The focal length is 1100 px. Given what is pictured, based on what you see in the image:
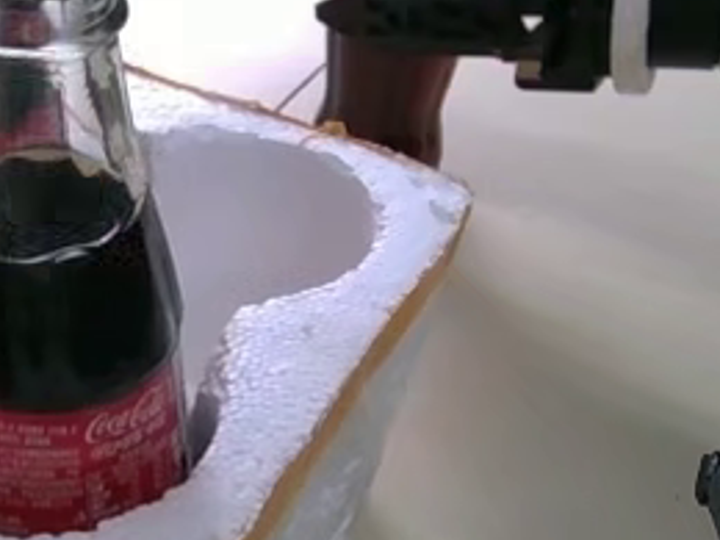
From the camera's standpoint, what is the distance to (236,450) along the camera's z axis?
175mm

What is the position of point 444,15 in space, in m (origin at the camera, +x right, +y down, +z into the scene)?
(0.026, -0.081, 0.371)

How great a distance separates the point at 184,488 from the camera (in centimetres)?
16.6

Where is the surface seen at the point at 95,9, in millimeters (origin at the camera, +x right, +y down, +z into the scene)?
(-38, -37, 156)

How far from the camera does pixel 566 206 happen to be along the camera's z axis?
1.498ft

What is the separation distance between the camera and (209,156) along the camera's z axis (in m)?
0.259

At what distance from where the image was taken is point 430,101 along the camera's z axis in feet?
1.399

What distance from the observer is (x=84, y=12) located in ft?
0.508

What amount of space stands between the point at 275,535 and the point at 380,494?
12.4 cm

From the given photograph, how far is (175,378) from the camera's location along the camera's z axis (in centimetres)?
18.2

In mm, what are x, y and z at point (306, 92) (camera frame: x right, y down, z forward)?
(-25, -76, 488)

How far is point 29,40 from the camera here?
0.502 ft

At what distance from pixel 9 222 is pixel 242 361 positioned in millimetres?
52

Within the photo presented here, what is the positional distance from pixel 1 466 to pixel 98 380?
0.021 meters

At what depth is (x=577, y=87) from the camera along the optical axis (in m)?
0.374

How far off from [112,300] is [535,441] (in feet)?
0.634
